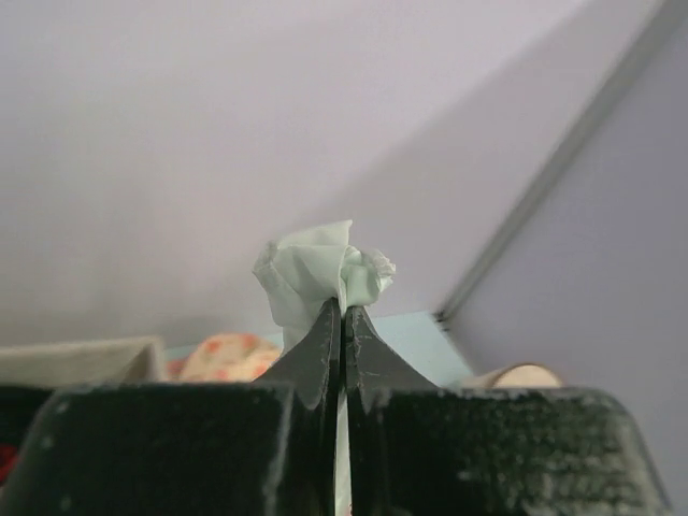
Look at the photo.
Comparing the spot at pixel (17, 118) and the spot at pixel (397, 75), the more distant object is the spot at pixel (397, 75).
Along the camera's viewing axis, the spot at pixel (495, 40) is 56.9 cm out.
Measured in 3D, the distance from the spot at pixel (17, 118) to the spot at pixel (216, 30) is 20.3 cm.
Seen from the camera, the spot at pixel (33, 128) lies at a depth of 39.8 cm.
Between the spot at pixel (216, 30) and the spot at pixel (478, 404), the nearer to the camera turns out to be the spot at pixel (478, 404).
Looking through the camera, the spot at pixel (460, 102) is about 62.1 cm away.
